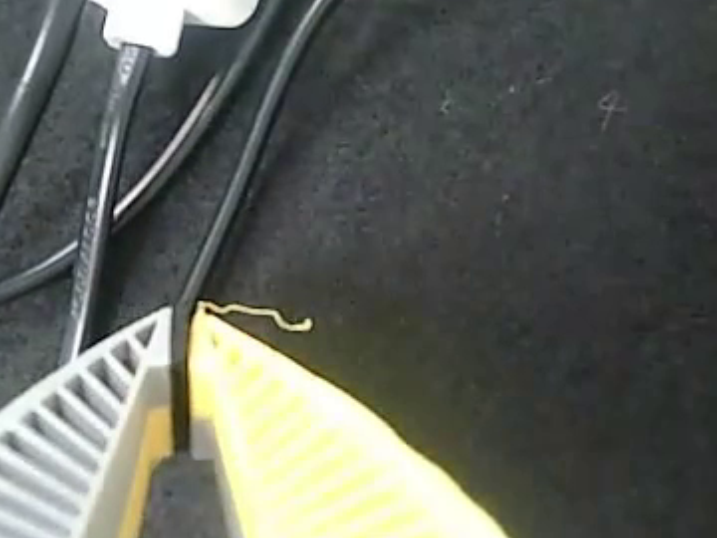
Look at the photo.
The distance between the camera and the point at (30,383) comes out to 14.2 centimetres.
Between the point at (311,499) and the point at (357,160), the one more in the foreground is the point at (311,499).
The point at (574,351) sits 14.1 centimetres from the camera.
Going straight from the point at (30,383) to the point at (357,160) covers 6.3 centimetres.
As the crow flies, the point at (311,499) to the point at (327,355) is 4.6 centimetres.
